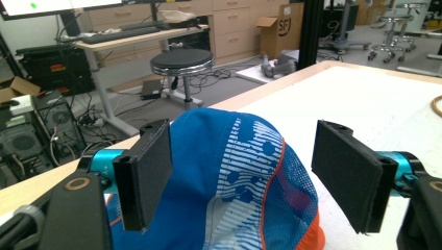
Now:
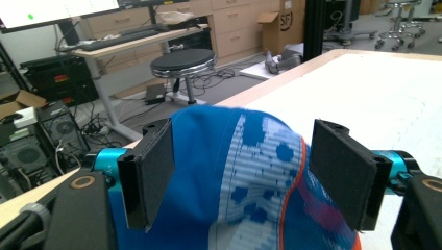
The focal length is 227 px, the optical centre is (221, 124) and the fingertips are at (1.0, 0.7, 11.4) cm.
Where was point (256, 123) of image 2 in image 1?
[249, 124]
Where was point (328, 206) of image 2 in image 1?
[300, 192]
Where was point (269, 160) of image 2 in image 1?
[256, 153]
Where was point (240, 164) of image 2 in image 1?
[235, 154]
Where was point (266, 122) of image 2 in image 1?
[256, 124]
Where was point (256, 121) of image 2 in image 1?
[249, 123]
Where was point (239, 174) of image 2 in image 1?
[234, 161]
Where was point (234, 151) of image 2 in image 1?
[230, 145]
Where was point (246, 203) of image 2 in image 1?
[237, 184]
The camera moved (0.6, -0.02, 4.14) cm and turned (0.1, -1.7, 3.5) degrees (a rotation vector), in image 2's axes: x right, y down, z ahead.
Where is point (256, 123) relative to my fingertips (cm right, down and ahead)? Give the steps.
In image 1: (249, 124)
Lens distortion: small
Corrected for the turn = (249, 124) rotated by (-0.1, 1.7, -3.5) degrees = (256, 122)
Disparity in y = 122 − 123 = -1 px, too small to triangulate
Depth by eye ≈ 14.3 cm
Right of the camera = (x − centre x) × depth / focal length = (256 − 221) × 14.3 / 227 = 2.2 cm
Down from the camera = (y − centre y) × depth / focal length = (123 − 124) × 14.3 / 227 = -0.1 cm
From the fingertips = (right, down, depth) − fingertips = (2.2, -0.1, 14.3) − (1.0, 0.7, 11.4) = (1.2, -0.8, 2.9) cm
Between the fingers? no
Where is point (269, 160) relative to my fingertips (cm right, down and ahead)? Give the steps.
In image 1: (256, 153)
Lens distortion: small
Corrected for the turn = (256, 153) rotated by (-0.1, 1.7, -3.5) degrees = (265, 151)
Disparity in y = 151 − 160 = -9 px, too small to triangulate
Depth by eye ≈ 12.9 cm
Right of the camera = (x − centre x) × depth / focal length = (269 − 221) × 12.9 / 227 = 2.7 cm
Down from the camera = (y − centre y) × depth / focal length = (160 − 124) × 12.9 / 227 = 2.0 cm
From the fingertips = (right, down, depth) − fingertips = (2.7, 2.0, 12.9) − (1.0, 0.7, 11.4) = (1.7, 1.3, 1.5) cm
Between the fingers? maybe
